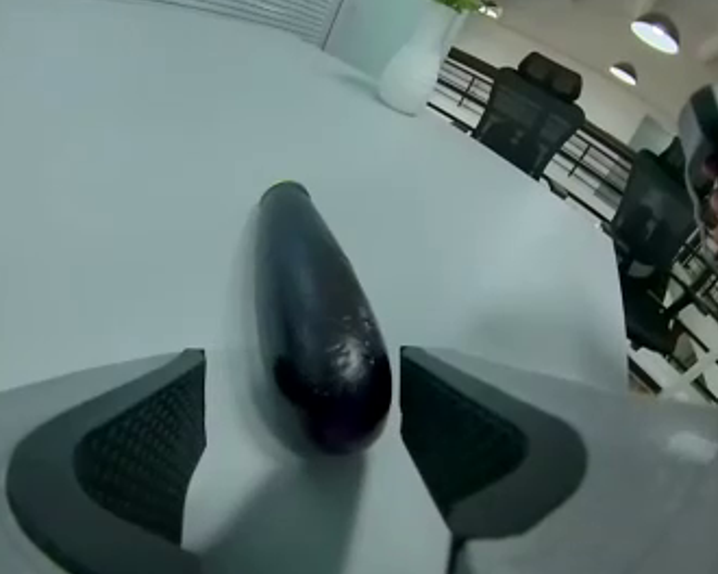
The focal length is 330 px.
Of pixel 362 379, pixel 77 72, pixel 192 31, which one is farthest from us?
pixel 192 31

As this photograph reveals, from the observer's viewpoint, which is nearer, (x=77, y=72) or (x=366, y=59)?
(x=77, y=72)

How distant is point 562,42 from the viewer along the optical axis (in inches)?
150.23

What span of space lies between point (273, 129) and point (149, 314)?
0.759 ft

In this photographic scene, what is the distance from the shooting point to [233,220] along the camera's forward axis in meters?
0.18

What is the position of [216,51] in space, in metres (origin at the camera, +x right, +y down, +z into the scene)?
(-0.226, -0.366, 0.398)

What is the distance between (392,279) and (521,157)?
5.806 ft

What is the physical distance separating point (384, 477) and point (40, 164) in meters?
0.24

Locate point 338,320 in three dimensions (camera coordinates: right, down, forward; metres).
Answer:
(-0.007, 0.012, 0.117)

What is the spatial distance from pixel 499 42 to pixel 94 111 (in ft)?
19.87

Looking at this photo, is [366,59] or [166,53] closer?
[166,53]

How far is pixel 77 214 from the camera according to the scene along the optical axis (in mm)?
133

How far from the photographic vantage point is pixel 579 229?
0.49 meters

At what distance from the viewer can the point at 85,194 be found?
141 mm

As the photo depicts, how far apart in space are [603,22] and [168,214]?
6.20m

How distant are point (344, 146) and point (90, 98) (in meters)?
0.25

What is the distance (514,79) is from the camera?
4.765 feet

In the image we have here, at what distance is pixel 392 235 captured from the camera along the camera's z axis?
24.5cm

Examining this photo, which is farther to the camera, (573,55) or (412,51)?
(573,55)

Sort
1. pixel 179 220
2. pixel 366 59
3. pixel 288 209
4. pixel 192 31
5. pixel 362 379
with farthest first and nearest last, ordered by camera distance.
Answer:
pixel 366 59 > pixel 192 31 > pixel 179 220 > pixel 288 209 > pixel 362 379

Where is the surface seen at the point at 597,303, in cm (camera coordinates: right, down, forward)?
(24.9, 2.9, 31.9)

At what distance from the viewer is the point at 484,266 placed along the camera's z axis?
0.27 metres

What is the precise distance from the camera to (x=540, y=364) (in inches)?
8.42
